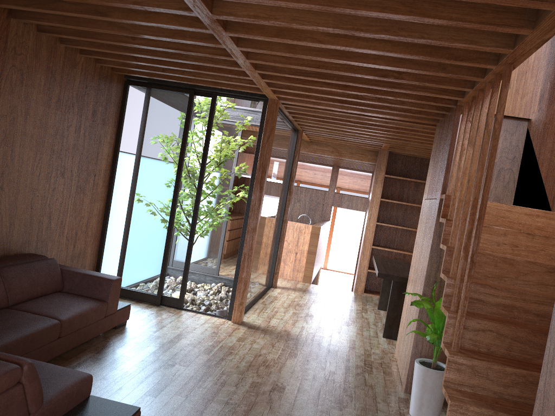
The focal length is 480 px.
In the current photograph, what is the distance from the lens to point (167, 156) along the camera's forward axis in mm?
5001

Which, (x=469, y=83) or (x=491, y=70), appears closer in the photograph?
(x=491, y=70)

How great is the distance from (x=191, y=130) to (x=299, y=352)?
97.9 inches

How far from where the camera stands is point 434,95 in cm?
354

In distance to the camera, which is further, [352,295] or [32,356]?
[352,295]

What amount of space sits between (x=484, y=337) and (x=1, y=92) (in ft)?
11.8

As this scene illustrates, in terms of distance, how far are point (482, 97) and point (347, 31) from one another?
3.95 feet

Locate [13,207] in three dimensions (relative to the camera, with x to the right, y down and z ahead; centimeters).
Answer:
(-211, -3, 374)

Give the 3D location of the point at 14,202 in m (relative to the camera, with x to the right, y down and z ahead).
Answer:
(-2.11, -0.07, 3.74)

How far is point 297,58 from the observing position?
337 cm

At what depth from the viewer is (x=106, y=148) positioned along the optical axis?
4921mm

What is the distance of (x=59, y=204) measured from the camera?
4.31m

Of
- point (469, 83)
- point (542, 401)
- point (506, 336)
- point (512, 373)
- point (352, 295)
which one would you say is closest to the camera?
point (542, 401)

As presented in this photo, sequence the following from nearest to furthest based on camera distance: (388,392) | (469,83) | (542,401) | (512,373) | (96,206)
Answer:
(542,401), (512,373), (469,83), (388,392), (96,206)

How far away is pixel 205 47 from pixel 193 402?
2431 millimetres

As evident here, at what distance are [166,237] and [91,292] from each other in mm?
1229

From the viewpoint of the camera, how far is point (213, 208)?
603 cm

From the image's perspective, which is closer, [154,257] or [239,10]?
[239,10]

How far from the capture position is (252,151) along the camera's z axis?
404 inches

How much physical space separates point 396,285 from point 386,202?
2.83m

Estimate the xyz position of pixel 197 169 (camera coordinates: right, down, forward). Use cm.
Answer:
(-91, -43, 500)

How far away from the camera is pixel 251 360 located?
3937mm

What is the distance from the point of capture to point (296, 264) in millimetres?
7755
